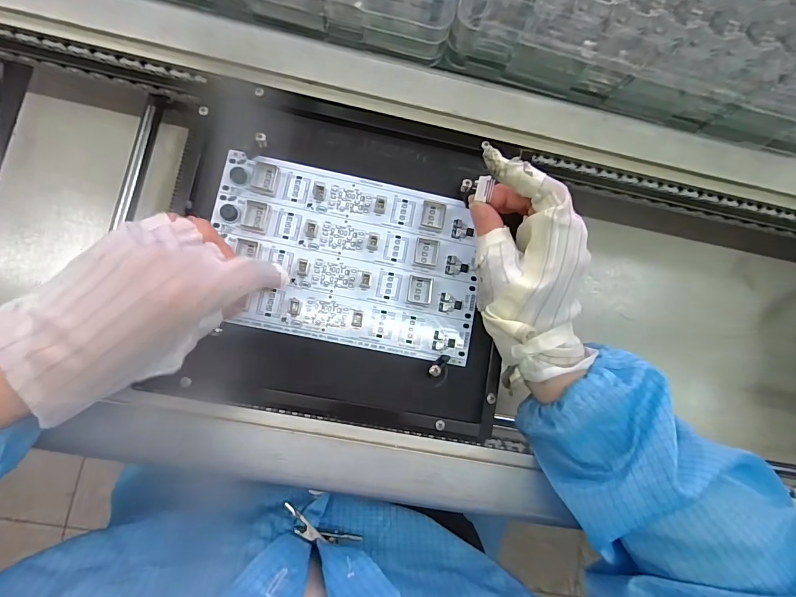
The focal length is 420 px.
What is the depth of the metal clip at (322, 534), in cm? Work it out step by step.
Edges: (283, 505), (361, 541)
Physical span ≈ 6.3 cm
Span in the image = √((361 - 283)² + (541 - 505)²) = 86 px
Depth = focal length × physical span / span in the image = 420 × 6.3 / 86 = 30.8 cm
